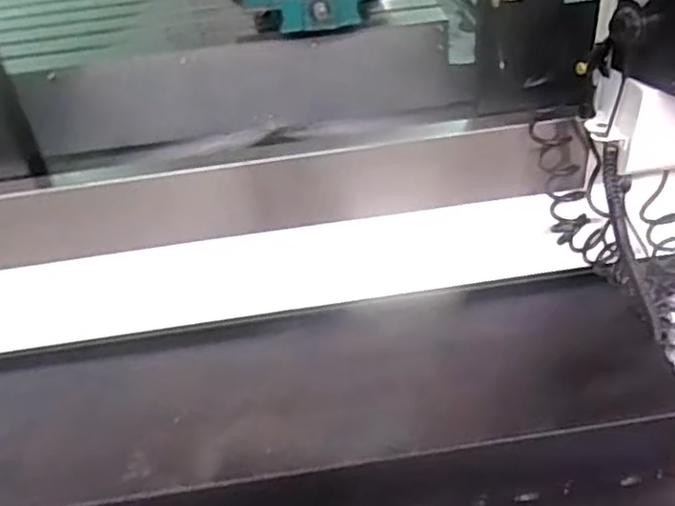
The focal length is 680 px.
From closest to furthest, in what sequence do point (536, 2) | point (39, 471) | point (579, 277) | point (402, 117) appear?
point (536, 2) → point (39, 471) → point (579, 277) → point (402, 117)

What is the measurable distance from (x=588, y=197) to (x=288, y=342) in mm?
713

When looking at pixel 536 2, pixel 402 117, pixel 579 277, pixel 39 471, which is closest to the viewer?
pixel 536 2

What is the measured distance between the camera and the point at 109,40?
1.82 m

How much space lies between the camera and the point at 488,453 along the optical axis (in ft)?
4.63

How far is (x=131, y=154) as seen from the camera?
1.60 meters

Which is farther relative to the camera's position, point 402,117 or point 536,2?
point 402,117

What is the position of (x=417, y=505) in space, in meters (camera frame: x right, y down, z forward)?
(0.162, 0.511, 1.376)

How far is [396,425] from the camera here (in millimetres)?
1504

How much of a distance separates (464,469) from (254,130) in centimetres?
90.7

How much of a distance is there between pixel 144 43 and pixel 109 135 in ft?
1.32

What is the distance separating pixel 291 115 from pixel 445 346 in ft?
2.17

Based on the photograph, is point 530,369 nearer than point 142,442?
No

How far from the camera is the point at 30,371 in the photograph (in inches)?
57.32

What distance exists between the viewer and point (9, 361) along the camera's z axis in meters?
1.55

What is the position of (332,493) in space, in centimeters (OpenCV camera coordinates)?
(-1.0, 50.0, 142.1)

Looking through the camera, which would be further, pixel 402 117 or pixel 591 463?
pixel 402 117

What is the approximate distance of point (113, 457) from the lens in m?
1.32

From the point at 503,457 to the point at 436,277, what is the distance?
1.343 ft

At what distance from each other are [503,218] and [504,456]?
19.75 inches

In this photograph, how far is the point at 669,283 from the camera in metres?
1.51

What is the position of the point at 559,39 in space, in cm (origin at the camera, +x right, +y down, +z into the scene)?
(41.7, -40.2, 126.4)

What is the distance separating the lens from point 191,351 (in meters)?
1.43
